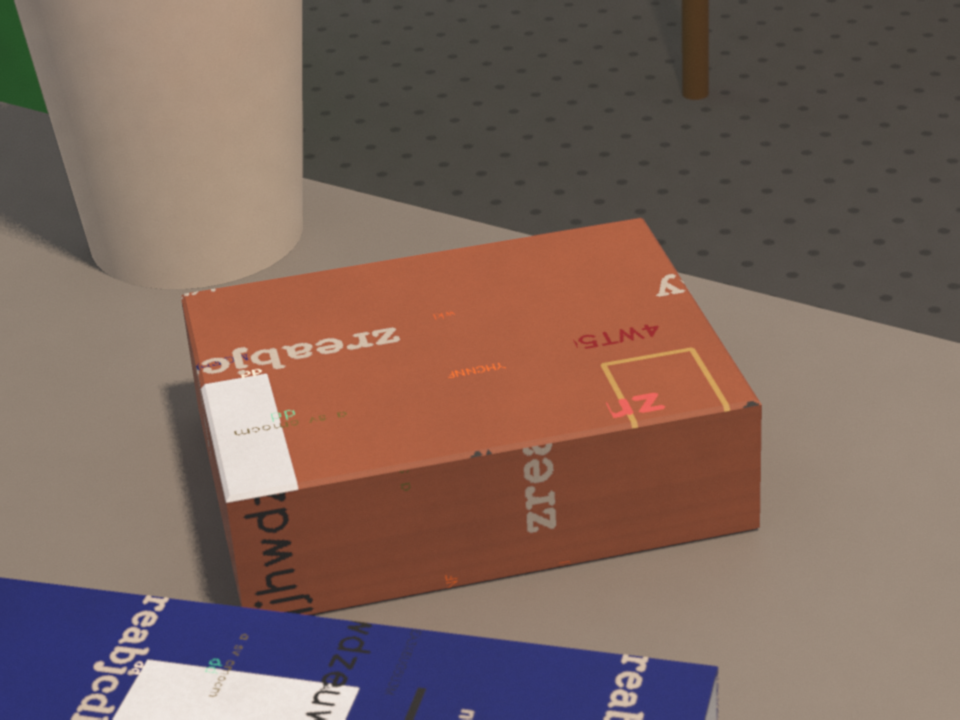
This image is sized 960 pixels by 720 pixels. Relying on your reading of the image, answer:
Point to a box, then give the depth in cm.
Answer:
[467,417], 36.5 cm

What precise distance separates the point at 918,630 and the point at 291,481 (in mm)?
109

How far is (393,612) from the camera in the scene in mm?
365

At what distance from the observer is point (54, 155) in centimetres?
52.6

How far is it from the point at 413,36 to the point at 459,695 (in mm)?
2112

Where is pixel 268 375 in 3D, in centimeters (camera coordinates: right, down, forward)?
(-3.8, 0.3, 38.0)

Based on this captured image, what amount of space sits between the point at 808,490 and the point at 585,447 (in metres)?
0.052

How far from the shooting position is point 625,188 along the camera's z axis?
2031 millimetres

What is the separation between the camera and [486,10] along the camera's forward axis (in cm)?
242.0

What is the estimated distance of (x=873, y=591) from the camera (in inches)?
14.27

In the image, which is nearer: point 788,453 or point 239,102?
point 788,453

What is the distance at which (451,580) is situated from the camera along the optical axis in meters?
0.368

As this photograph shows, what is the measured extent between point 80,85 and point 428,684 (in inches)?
7.35

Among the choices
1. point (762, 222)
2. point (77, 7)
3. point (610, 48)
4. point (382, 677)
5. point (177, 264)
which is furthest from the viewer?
point (610, 48)

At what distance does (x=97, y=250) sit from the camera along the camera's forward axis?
1.545 feet

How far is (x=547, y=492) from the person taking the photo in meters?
0.363

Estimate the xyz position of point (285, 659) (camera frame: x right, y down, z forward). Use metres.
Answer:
(-0.029, 0.044, 0.309)

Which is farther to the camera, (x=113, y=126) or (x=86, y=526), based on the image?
(x=113, y=126)
